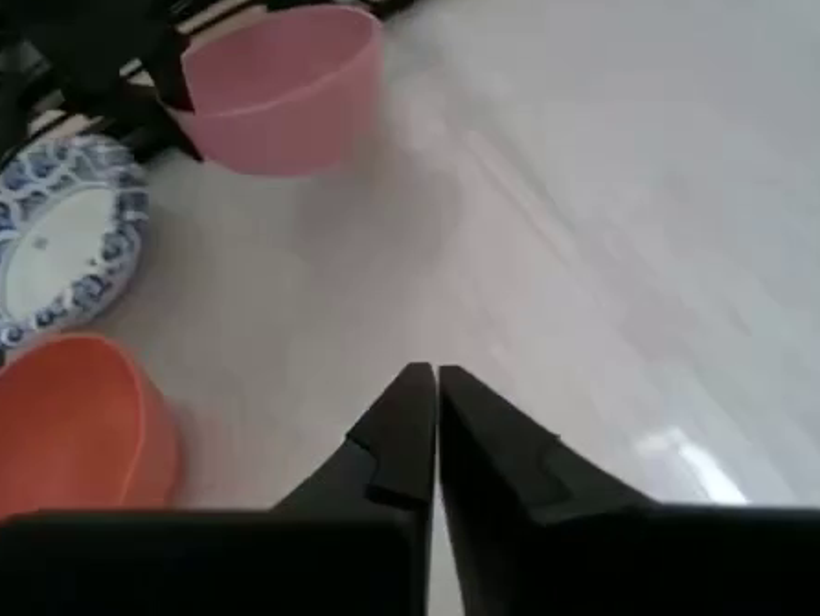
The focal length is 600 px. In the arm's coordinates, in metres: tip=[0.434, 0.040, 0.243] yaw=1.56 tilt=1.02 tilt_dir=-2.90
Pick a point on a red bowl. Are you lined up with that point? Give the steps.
Red bowl: pixel (57, 442)
Where the gripper would land, going straight down: (577, 589)
Gap right in the picture ≈ -0.309 m
Gap up in the picture ≈ 0.098 m
Picture right, in the arm's axes = (cos(yaw), sin(yaw)) = (cos(1.56), sin(1.56)) = (0.011, 1.000)
Picture up, in the arm's axes = (-sin(yaw), cos(yaw)) = (-1.000, 0.011)
Move = gap right * picture right + gap up * picture up = -0.309 * (0.011, 1.000) + 0.098 * (-1.000, 0.011) = (-0.101, -0.308) m
Goal = tip + move = (0.434, 0.040) + (-0.101, -0.308) = (0.333, -0.268) m
Length of the move = sqrt((-0.101)^2 + (-0.308)^2) = 0.324 m
Lined up (within 0.02 m)? 0.324 >= 0.02, so no
